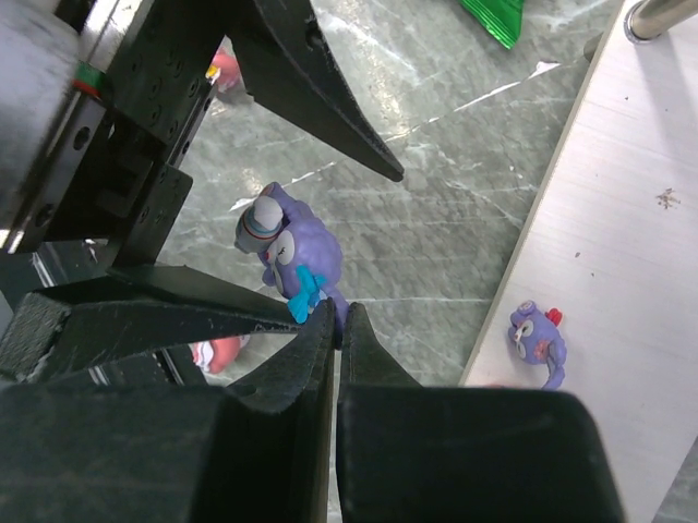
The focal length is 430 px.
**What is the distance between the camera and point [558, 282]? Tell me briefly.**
From where the picture was taken, point [558, 282] is about 343 mm away.

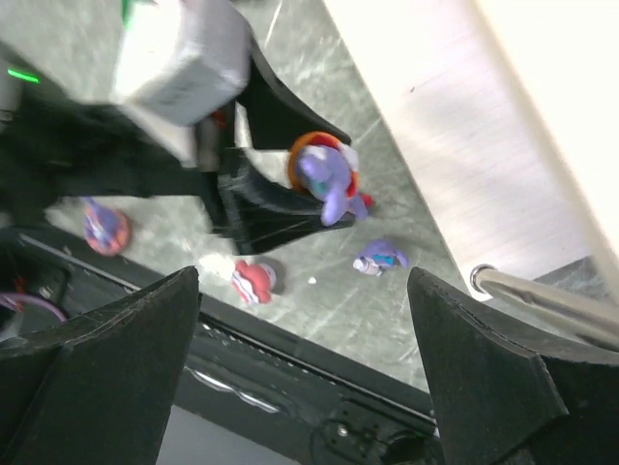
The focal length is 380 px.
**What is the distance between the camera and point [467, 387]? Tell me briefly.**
From where the picture was taken, point [467, 387] is about 90 mm away.

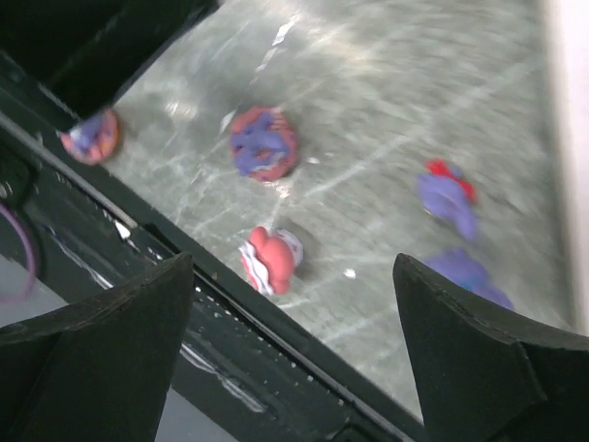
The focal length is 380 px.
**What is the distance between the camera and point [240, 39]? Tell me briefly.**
From where the picture was taken, point [240, 39] is about 331 mm away.

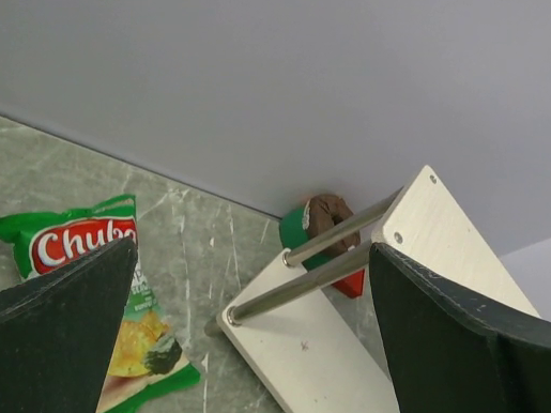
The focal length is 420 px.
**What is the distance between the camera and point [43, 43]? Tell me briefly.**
From where the picture was taken, point [43, 43] is about 482 mm away.

